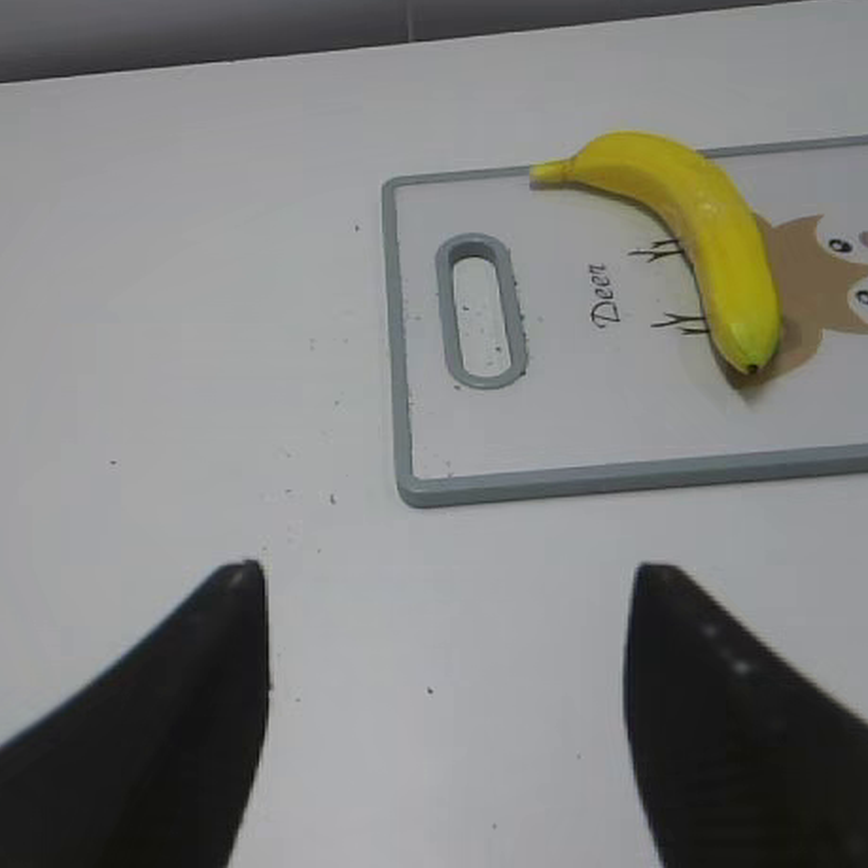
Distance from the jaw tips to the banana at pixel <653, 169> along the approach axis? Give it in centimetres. About 40.3 cm.
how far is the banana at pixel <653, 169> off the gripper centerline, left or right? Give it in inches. 4.5 in to the right.
